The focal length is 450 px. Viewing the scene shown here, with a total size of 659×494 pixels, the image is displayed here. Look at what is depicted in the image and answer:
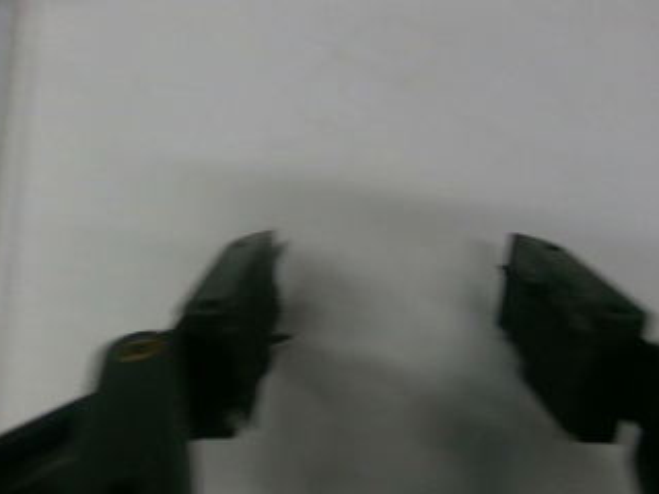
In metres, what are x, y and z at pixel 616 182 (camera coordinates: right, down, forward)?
(0.089, -0.020, 0.135)

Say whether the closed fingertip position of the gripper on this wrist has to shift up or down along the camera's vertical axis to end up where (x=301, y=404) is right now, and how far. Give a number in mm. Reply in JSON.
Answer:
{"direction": "down", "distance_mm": 32}

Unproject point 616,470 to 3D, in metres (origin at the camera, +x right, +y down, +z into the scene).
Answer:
(0.062, 0.048, 0.094)

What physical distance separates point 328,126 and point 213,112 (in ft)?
0.123

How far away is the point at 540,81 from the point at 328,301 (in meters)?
0.105

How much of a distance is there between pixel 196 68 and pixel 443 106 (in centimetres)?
8.4

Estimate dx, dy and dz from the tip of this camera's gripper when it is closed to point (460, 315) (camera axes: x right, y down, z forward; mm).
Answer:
(22, 12, 7)

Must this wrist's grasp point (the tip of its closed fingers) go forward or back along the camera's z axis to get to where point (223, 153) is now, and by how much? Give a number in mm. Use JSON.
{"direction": "forward", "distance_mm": 27}

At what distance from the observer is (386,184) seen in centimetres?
13.4

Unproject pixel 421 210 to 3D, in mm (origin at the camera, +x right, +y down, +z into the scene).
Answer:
(27, -11, 131)

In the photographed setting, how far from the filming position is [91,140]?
140 mm

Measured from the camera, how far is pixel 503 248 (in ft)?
0.417

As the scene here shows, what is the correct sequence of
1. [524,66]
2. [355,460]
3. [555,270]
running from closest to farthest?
[555,270] → [355,460] → [524,66]

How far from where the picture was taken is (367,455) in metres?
0.106

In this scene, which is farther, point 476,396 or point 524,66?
point 524,66

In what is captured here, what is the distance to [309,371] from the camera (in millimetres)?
113

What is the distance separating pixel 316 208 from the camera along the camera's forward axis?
0.131 meters

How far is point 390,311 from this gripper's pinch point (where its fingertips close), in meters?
0.014

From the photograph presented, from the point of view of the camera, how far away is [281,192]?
0.133 m

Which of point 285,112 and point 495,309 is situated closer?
point 495,309

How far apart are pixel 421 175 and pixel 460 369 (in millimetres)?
58

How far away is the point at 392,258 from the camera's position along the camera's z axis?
0.404 ft

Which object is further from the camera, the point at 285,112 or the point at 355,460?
the point at 285,112

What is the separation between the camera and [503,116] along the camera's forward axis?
145 millimetres

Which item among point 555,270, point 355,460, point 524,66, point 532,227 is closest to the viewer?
point 555,270

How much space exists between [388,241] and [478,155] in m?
0.043

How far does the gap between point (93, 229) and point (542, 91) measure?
14.6 centimetres
